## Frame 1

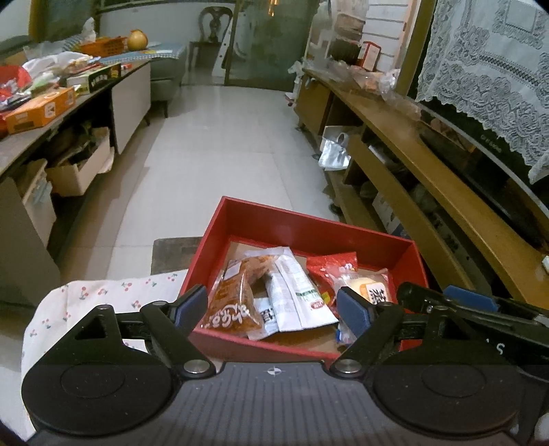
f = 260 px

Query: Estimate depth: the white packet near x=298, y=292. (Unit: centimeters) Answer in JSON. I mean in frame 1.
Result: {"result_cm": 29.6}
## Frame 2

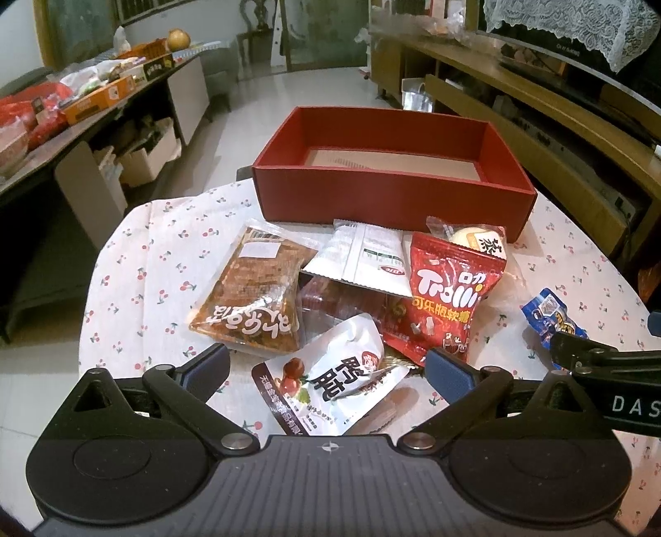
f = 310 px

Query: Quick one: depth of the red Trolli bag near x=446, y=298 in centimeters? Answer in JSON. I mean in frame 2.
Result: {"result_cm": 21.7}
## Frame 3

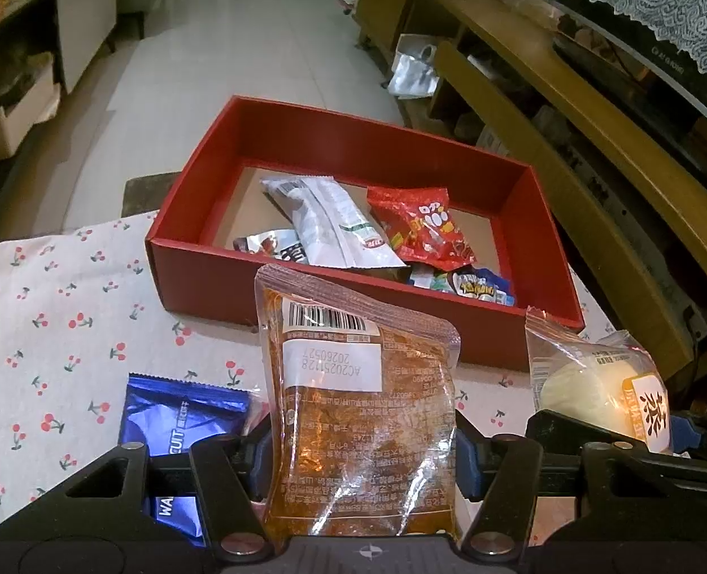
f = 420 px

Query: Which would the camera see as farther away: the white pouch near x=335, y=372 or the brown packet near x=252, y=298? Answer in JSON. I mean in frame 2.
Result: {"result": "brown packet"}
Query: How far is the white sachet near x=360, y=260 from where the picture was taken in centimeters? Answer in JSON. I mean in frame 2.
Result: {"result_cm": 21.8}
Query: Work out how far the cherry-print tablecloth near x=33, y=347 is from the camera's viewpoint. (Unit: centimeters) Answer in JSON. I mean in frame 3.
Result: {"result_cm": 22.8}
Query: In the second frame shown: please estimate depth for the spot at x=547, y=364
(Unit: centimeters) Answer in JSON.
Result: {"result_cm": 20.6}
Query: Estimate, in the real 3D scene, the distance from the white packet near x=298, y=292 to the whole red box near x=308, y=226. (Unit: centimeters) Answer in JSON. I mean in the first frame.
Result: {"result_cm": 9.4}
